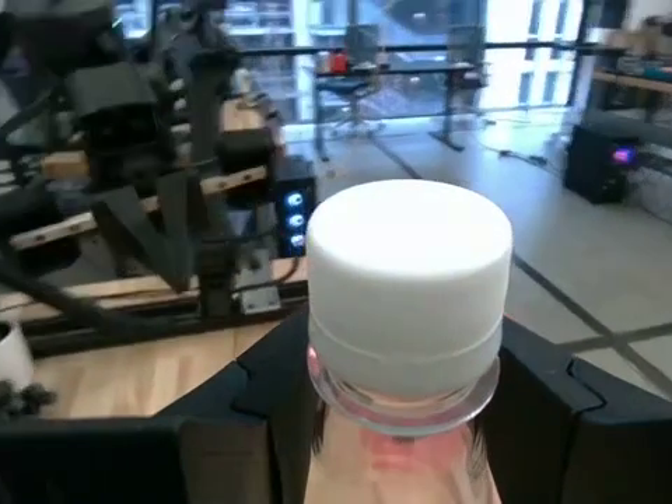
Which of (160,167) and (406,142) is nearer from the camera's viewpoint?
(160,167)

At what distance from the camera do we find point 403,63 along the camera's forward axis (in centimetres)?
454.0

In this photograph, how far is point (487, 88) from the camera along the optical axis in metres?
4.874

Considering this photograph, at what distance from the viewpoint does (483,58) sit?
4.683 meters

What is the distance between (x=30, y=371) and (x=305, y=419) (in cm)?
63.5

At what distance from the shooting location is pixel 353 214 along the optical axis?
0.062 metres

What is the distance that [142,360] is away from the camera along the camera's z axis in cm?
61.3

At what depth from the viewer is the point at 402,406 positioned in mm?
63

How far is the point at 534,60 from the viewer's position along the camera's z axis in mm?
4783

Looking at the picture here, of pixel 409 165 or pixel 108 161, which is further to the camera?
pixel 409 165

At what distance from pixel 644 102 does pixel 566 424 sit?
13.216 ft

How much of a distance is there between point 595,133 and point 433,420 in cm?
370.2

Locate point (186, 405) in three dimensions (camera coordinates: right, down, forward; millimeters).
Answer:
(-20, 21, 63)

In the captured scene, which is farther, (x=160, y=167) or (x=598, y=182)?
(x=598, y=182)

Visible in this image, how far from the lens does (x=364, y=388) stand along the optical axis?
0.063 meters

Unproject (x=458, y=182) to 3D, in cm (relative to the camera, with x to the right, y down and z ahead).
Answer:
(101.2, -57.2, 371.2)

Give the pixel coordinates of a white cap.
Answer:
[410, 300]

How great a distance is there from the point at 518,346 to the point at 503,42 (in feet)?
17.592
